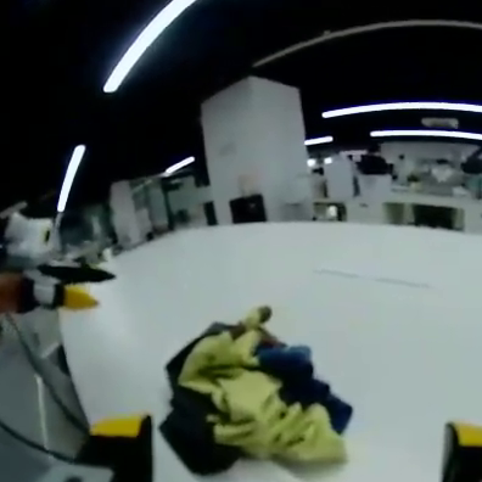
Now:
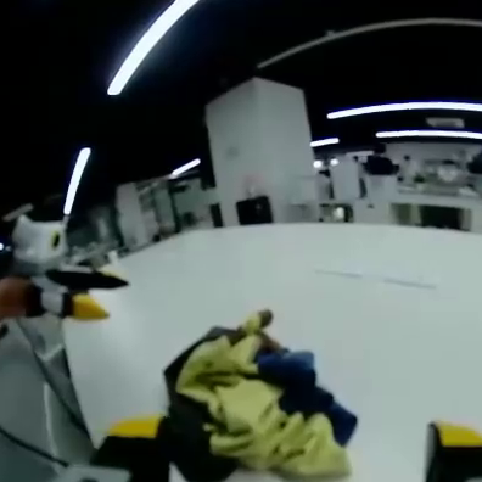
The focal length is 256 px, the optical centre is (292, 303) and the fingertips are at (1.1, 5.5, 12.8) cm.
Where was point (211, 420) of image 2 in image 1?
[215, 410]
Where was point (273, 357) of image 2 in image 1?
[273, 350]
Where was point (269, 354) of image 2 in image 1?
[269, 348]
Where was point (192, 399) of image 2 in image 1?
[196, 391]
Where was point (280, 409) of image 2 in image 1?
[280, 400]
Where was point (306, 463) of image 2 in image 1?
[305, 450]
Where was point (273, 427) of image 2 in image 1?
[274, 417]
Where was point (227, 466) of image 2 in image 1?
[230, 455]
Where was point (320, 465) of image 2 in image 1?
[319, 452]
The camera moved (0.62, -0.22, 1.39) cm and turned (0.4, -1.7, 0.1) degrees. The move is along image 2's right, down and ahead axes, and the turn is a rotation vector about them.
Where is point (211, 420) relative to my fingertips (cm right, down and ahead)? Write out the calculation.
Same point in image 1: (215, 410)
Lens distortion: too large to triangulate
Depth ≈ 20.2 cm
Right of the camera ≈ -7.2 cm
Down from the camera ≈ 10.4 cm
From the fingertips = (right, down, depth) - fingertips = (-7.2, 10.4, 20.2) - (1.1, 5.5, 12.8) = (-8.3, 4.9, 7.4) cm
Between the fingers? no
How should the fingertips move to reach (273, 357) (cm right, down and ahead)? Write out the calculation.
Same point in image 1: (273, 350)
Lens distortion: small
Corrected for the turn = (273, 350) rotated by (-0.4, 1.7, -0.1) degrees = (281, 352)
Shift in x = 281 - 273 = 8 px, too small to triangulate
Depth ≈ 23.0 cm
Right of the camera = (x - centre x) · depth / focal length = (273 - 292) · 23.0 / 256 = -1.7 cm
Down from the camera = (y - centre y) · depth / focal length = (357 - 303) · 23.0 / 256 = 4.9 cm
From the fingertips = (right, down, depth) - fingertips = (-1.7, 4.9, 23.0) - (1.1, 5.5, 12.8) = (-2.8, -0.6, 10.2) cm
Between the fingers? no
